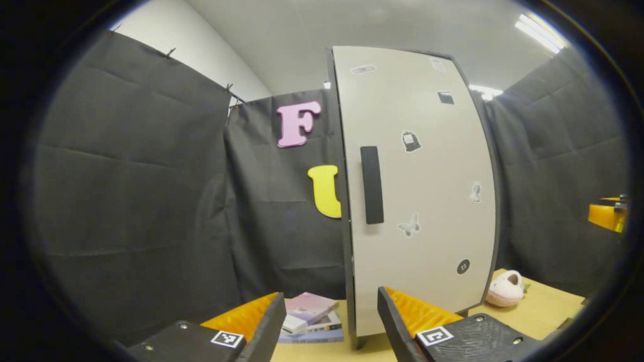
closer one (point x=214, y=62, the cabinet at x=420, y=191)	the cabinet at x=420, y=191
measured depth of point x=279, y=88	2392 mm
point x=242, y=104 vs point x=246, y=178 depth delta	224 mm
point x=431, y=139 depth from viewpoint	371 mm
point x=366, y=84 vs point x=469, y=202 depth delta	70 mm
